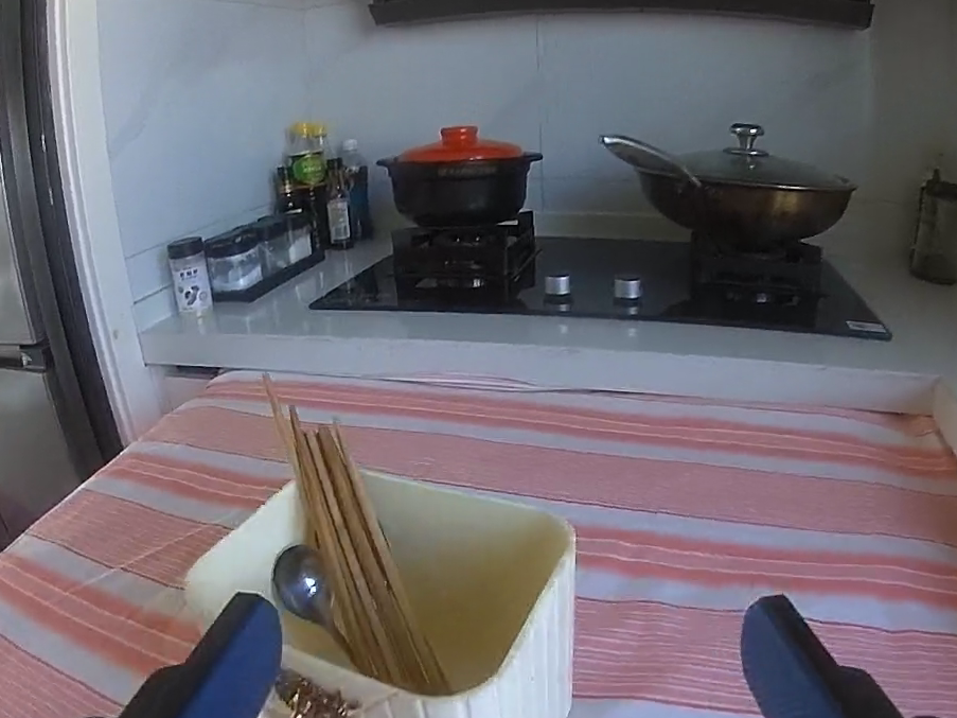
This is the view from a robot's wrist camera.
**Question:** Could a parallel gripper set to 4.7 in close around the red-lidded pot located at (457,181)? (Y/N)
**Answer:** N

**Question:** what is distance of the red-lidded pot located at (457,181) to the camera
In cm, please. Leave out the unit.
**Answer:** 87.3

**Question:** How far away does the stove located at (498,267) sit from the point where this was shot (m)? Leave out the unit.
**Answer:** 0.911

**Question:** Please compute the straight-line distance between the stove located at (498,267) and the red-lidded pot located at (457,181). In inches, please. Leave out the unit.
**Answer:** 5.4

